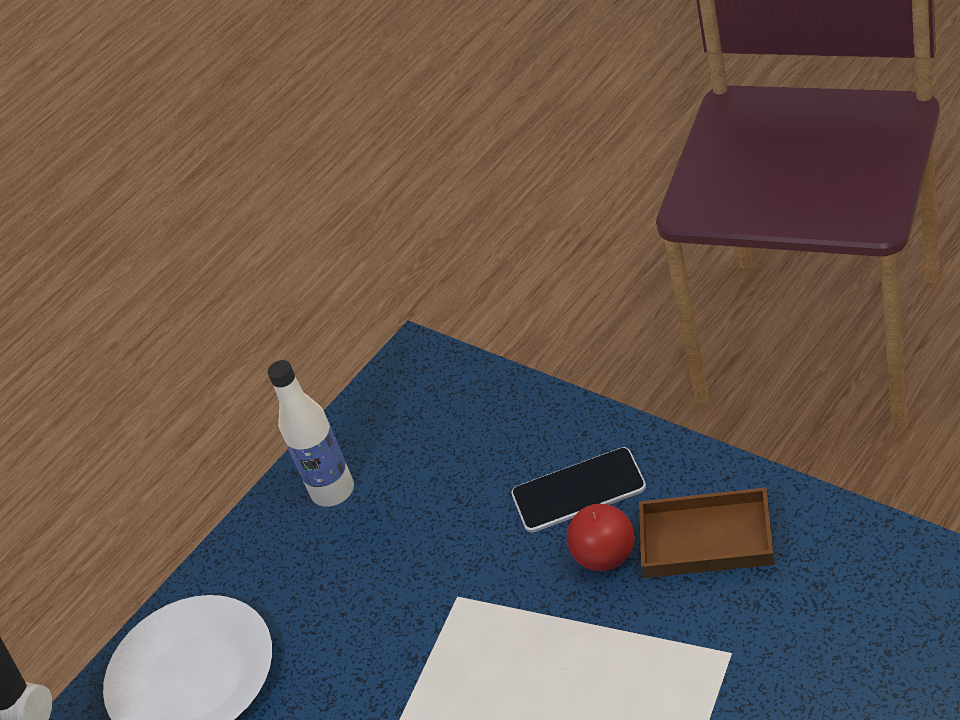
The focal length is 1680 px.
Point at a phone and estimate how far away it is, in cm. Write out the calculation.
Position in the image: (578, 489)
Edge pixels: (518, 511), (637, 467)
Span in the image = sqrt((637 - 518)^2 + (511 - 467)^2) = 127 px
Actual span: about 15.9 cm
Depth = focal length * actual span / span in the image = 1680 * 15.9 / 127 = 210.3 cm
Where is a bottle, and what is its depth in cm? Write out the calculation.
Position in the image: (310, 439)
Edge pixels: (285, 442), (328, 423)
Span in the image = sqrt((328 - 285)^2 + (442 - 423)^2) = 47 px
Actual span: about 5.9 cm
Depth = focal length * actual span / span in the image = 1680 * 5.9 / 47 = 210.9 cm
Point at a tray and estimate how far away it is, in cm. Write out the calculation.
Position in the image: (705, 533)
Edge pixels: (640, 539), (770, 526)
Span in the image = sqrt((770 - 640)^2 + (539 - 526)^2) = 131 px
Actual span: about 15.7 cm
Depth = focal length * actual span / span in the image = 1680 * 15.7 / 131 = 201.3 cm
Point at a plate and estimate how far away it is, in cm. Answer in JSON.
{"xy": [189, 662], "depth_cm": 205.2}
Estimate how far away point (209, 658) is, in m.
2.049
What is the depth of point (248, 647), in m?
2.041
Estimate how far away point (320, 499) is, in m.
2.176
